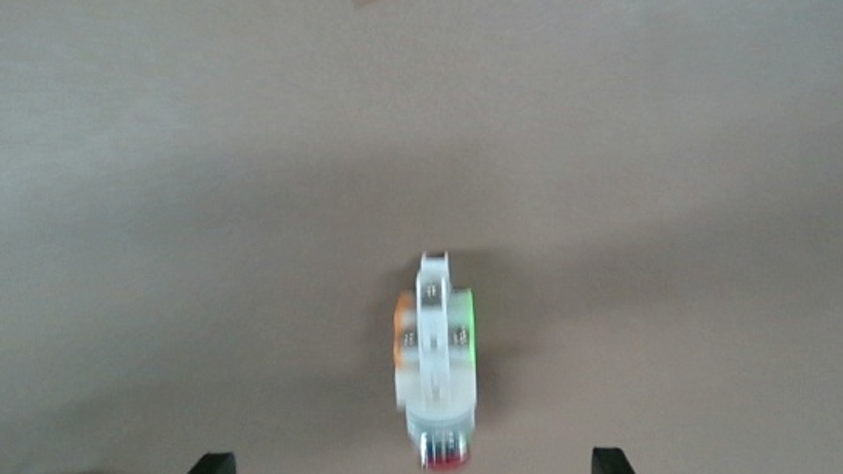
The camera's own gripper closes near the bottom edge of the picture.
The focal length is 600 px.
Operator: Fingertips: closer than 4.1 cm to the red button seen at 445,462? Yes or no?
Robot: no
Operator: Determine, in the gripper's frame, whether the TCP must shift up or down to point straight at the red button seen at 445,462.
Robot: down
